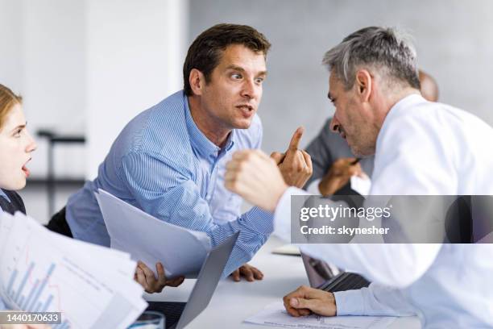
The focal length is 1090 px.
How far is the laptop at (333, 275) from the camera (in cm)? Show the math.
Endpoints: (301, 256), (370, 283)
Physical span ≈ 14.9 cm
Span in pixels = √((370 − 301)² + (283 − 256)²) = 74 px
Distance from the camera = focal length × physical span / span in pixels = 1090 × 14.9 / 74 = 219.5 cm
